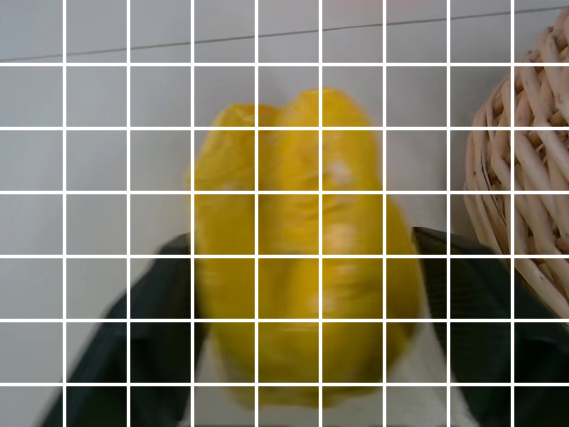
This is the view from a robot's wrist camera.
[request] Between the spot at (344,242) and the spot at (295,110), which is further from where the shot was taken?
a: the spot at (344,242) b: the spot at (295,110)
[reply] b: the spot at (295,110)
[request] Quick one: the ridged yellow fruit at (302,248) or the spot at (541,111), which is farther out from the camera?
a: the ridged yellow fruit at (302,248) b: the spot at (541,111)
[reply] b: the spot at (541,111)
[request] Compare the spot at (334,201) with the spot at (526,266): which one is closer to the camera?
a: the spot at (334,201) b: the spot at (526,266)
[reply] a: the spot at (334,201)
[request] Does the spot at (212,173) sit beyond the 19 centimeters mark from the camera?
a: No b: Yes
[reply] a: No
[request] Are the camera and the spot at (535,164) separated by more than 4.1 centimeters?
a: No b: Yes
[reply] b: Yes
